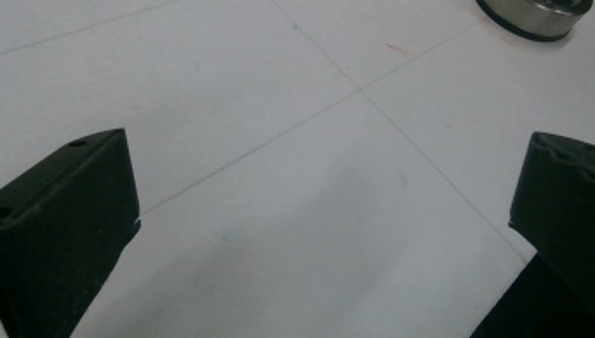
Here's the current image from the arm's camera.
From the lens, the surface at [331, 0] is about 21.8 cm away.
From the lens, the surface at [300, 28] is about 20.0 cm away.
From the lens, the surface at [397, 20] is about 22.1 cm away.
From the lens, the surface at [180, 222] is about 13.6 cm away.
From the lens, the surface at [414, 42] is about 21.4 cm away.
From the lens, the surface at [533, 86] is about 21.8 cm away.
